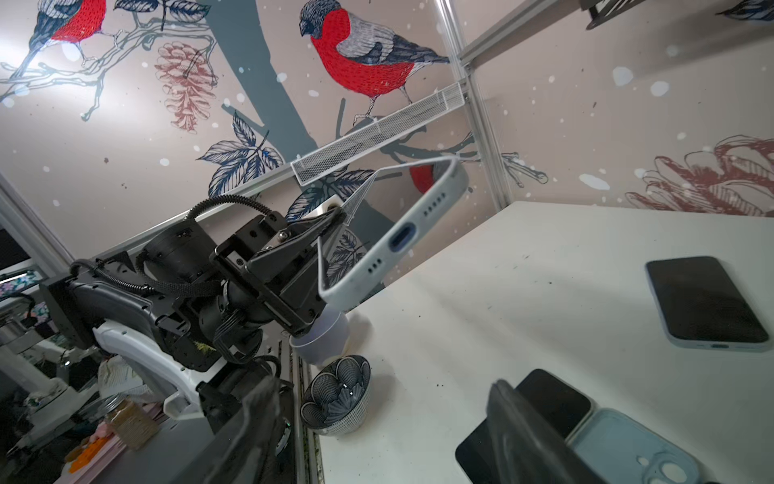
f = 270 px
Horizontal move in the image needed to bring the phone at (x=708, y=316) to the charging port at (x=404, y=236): left.
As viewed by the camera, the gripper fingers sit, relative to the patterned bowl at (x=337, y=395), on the right.
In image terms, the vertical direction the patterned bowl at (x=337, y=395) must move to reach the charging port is up.
